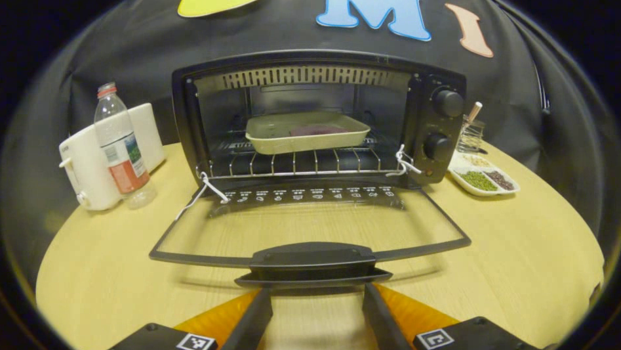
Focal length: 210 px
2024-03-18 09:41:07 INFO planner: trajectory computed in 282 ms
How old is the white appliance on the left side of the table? I can't tell its age from a photo.
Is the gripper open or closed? The gripper is open, with a gap between its two fingers.
Less than 830 mm between the lens and the spot at (x=182, y=158)? Answer yes or no. yes
Does the door handle at pixel (x=313, y=262) appear deeper in the image than the spot at (x=469, y=201)? Answer yes or no. no
Is the spot at (x=216, y=199) further back in the scene than the spot at (x=404, y=284)? Answer yes or no. yes
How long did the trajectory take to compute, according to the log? 282 ms
What depth does the camera see the spot at (x=275, y=312) at, in mm? No need to be exact. Reply in plain English. I'd say 134 mm.
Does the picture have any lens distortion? Yes, a strong fisheye curve with dark corners.
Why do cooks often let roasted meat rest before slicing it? Resting helps the meat hold on to more of its juices when it is cut.
